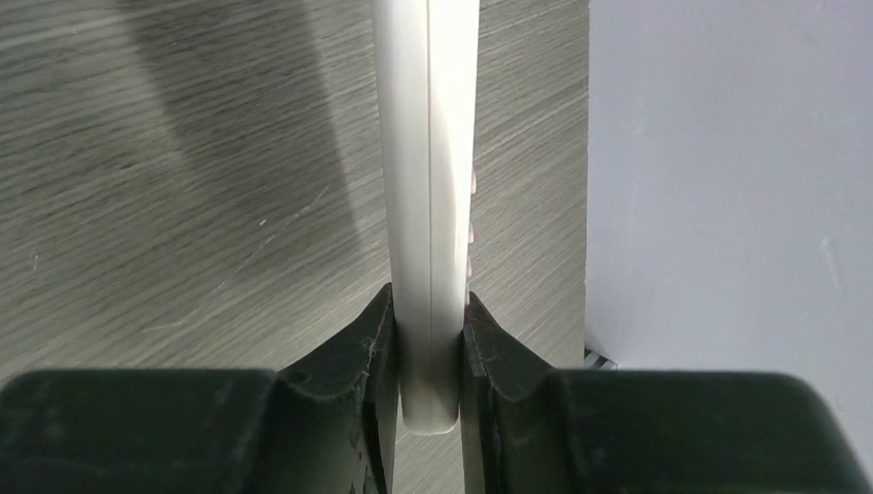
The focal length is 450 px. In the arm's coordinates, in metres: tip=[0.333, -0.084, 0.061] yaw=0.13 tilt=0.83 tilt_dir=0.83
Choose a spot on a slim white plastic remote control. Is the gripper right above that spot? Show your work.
Slim white plastic remote control: at (425, 30)
Spot straight below the gripper: (348, 250)
Gap right in the image ≈ -0.029 m (as if seen from straight overhead; perspective puts the point's pixel right of the landing spot)
Gap up in the image ≈ 0.077 m
Image right, in the arm's axes = (cos(yaw), sin(yaw)) = (cos(0.13), sin(0.13)) = (0.992, 0.130)
Image up, in the arm's axes = (-sin(yaw), cos(yaw)) = (-0.130, 0.992)
Move = gap right × image right + gap up × image up = -0.029 × (0.992, 0.130) + 0.077 × (-0.130, 0.992) = (-0.039, 0.073) m
Target = tip + move = (0.333, -0.084) + (-0.039, 0.073) = (0.294, -0.011) m
Distance to move = √((-0.039)² + 0.073²) = 0.083 m
Lined up (within 0.02 m)? 0.083 ≥ 0.02, so no
